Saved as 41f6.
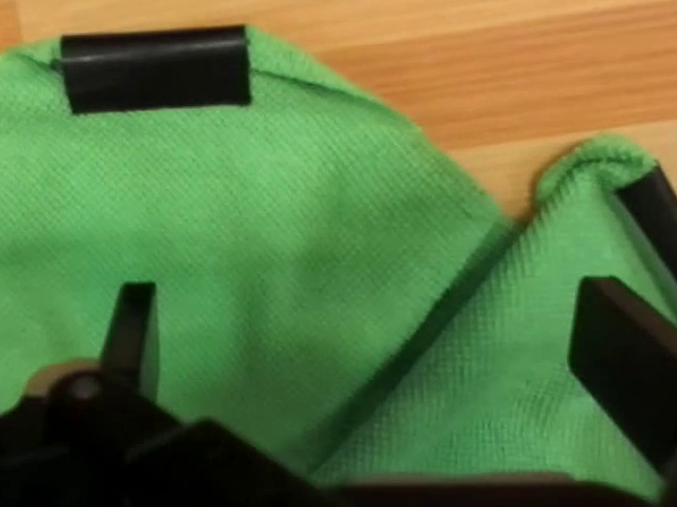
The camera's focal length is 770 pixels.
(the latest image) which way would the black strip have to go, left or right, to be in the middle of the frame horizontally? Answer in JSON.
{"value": "right"}
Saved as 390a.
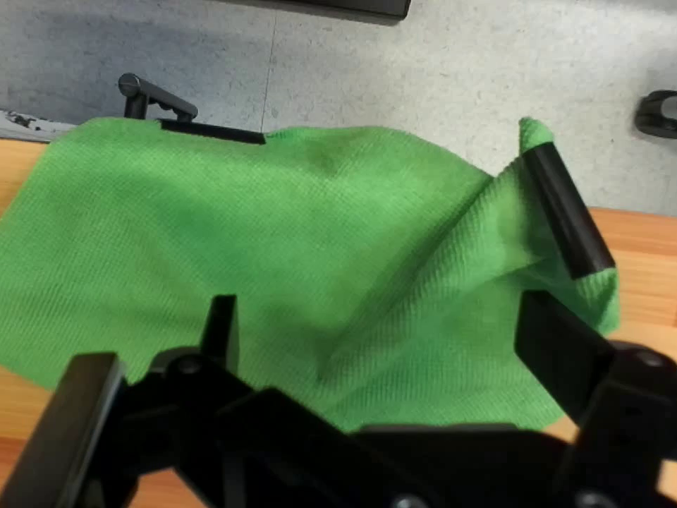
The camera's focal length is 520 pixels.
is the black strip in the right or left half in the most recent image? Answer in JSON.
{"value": "right"}
